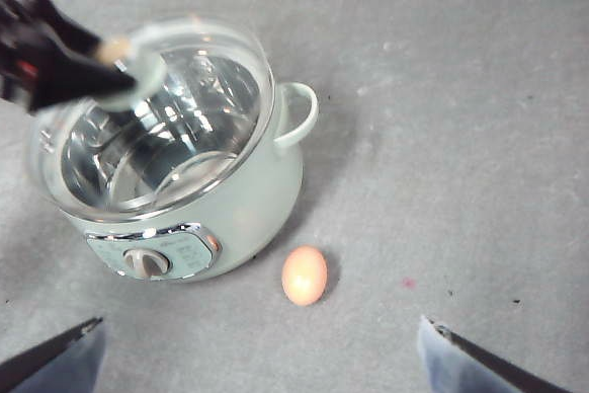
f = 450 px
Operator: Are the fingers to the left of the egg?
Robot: Yes
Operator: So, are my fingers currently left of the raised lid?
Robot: No
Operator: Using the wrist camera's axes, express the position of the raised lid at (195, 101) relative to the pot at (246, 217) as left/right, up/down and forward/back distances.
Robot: Left: 2.4 inches, up: 5.1 inches, forward: 3.4 inches
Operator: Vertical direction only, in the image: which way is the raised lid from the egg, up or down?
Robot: Up
